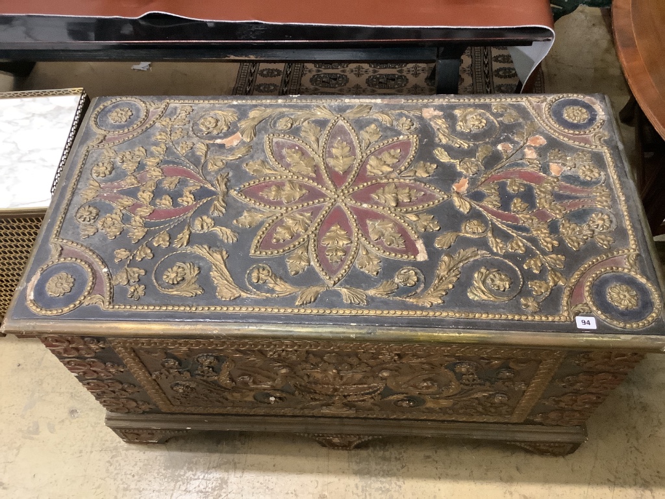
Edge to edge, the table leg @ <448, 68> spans 0.06 metres.
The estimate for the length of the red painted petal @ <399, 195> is 0.17 metres.
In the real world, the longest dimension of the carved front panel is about 0.74 metres.
